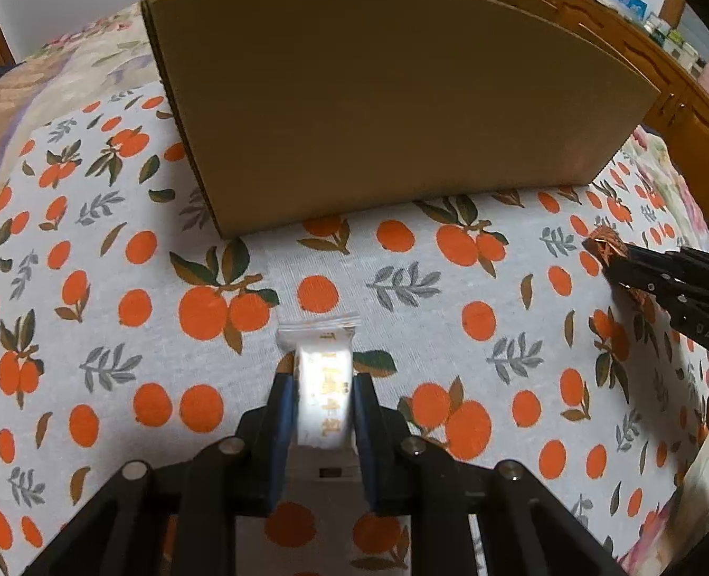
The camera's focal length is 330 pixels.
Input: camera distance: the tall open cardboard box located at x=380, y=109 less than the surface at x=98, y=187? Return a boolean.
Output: true
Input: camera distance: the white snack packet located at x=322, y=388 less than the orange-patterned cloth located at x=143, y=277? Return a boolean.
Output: true
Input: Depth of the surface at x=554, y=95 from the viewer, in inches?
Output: roughly 4.7 inches
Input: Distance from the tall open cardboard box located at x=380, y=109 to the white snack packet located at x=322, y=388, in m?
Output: roughly 0.106 meters
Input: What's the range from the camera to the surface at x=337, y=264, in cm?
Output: roughly 15.9 centimeters
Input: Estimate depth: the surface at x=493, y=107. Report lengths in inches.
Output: roughly 4.8 inches
